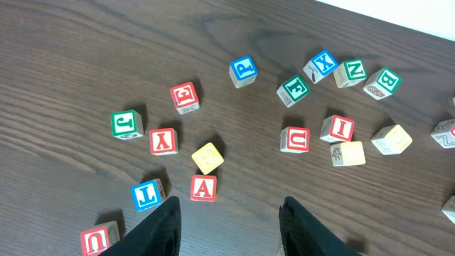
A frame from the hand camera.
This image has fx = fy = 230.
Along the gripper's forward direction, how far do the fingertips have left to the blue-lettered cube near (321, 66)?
25.4 cm or so.

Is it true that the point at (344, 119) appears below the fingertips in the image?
No.

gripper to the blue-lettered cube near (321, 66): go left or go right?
Right.

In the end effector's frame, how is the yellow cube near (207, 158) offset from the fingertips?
It's 2.6 cm to the left, 8.9 cm down and 17.1 cm forward.

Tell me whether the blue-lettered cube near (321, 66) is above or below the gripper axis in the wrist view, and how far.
Should be 0.9 cm up.

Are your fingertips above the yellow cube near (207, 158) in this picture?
No.

